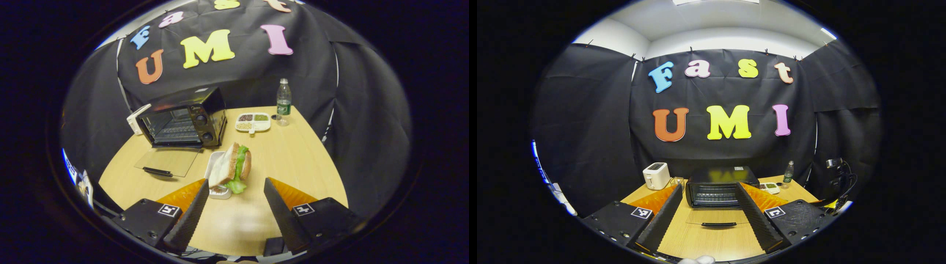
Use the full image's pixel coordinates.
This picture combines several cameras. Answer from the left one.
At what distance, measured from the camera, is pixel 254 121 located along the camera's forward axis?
21.62 inches

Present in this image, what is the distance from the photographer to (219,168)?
24.6 cm

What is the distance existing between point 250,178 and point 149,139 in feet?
1.54

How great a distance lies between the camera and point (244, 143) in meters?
0.44

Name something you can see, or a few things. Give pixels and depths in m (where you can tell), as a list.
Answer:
- table (293, 161): 0.330 m
- sandwich (233, 167): 0.206 m
- white tray (221, 195): 0.241 m
- oven (183, 117)

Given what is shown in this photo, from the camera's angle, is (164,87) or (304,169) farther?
(164,87)

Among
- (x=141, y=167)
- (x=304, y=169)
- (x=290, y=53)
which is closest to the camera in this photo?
(x=304, y=169)

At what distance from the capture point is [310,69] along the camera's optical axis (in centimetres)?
53.9

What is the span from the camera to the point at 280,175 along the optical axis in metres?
0.30

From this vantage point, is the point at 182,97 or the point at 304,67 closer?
the point at 182,97

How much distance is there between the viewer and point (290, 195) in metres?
0.09

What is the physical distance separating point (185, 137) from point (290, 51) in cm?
80.8

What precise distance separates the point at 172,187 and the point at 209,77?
0.70 m

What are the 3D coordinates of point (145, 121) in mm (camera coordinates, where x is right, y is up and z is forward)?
(-392, 68, 404)

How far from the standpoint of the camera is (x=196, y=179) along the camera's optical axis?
1.060 ft

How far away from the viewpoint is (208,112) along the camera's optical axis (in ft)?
1.13

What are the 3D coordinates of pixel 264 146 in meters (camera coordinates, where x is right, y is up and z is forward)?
(0.107, -0.049, 0.414)

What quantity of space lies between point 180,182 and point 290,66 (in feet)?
2.84
